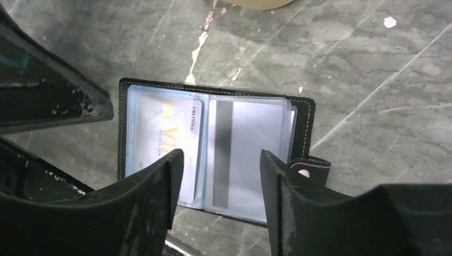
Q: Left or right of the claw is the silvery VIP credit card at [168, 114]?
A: left
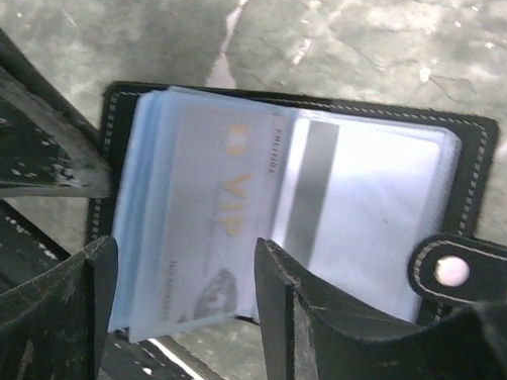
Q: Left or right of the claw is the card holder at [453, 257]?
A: right
